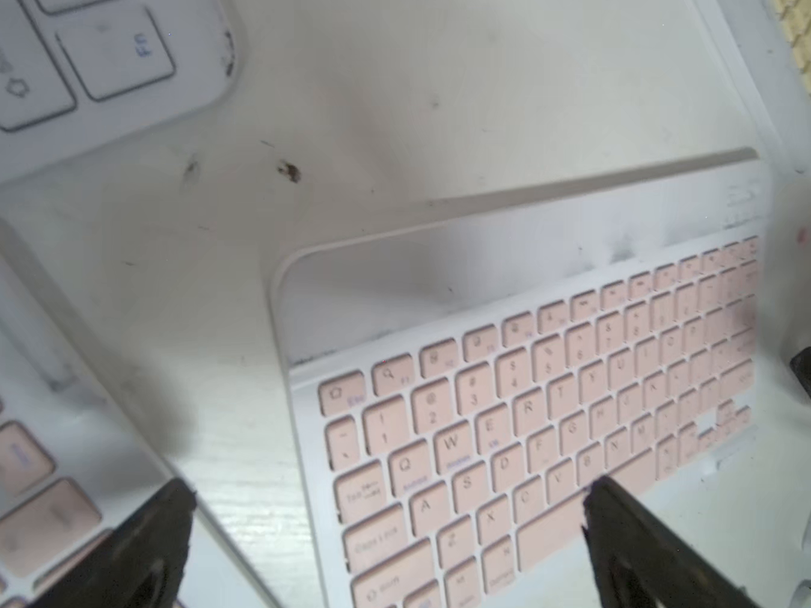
How far laterally do the gripper fingers have to travel to be aligned with the pink-keyed keyboard at pixel (472, 430), in meters? Answer in JSON. Count right as positive. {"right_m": 0.030}
How far forward until the jaws are level with the pink-keyed keyboard at pixel (472, 430), in meters? Answer in JSON. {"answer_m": 0.042}
